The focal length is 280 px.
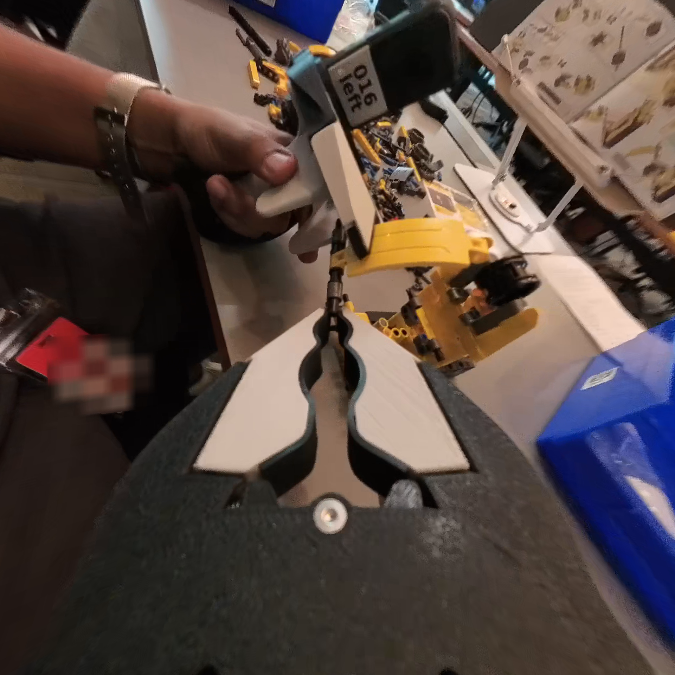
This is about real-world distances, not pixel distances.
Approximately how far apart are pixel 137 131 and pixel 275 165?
0.130 metres

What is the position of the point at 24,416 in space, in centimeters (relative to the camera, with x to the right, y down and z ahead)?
(-23.8, 6.0, 21.5)

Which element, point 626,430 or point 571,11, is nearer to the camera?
point 626,430

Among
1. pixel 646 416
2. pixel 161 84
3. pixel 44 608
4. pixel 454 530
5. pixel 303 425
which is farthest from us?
pixel 646 416

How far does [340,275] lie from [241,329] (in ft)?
0.314

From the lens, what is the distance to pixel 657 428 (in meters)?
0.391

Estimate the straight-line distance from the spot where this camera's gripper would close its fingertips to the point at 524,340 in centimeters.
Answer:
31.5

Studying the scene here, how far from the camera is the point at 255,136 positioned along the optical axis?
162mm

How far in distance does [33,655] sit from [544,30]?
0.826 meters

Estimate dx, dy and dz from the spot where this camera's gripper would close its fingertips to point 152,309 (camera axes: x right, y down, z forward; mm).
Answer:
(-203, -16, 158)

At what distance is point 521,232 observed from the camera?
53.2 centimetres

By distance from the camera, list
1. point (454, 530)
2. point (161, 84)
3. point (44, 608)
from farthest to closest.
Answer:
point (161, 84), point (44, 608), point (454, 530)

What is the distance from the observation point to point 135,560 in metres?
0.050

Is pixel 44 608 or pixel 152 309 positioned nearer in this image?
pixel 44 608

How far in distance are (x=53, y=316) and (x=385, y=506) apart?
12.89 inches

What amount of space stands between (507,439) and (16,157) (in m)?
0.376

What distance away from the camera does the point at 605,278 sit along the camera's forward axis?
9.929ft

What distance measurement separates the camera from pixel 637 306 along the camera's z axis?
305.9 centimetres

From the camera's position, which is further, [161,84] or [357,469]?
[161,84]

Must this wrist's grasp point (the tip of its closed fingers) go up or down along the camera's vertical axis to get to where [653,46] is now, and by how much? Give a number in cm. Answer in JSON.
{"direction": "up", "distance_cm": 34.0}

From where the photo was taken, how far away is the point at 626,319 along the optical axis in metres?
0.554

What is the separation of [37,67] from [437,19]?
0.256 metres

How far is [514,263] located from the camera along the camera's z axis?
0.543 ft

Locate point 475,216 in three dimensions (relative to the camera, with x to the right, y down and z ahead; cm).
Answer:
(23.5, -20.7, 48.3)

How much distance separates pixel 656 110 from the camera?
1.125 feet

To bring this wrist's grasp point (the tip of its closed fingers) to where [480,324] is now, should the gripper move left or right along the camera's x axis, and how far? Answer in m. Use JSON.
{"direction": "right", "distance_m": 0.090}

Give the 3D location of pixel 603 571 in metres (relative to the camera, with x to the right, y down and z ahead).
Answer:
(0.221, 0.194, 0.235)
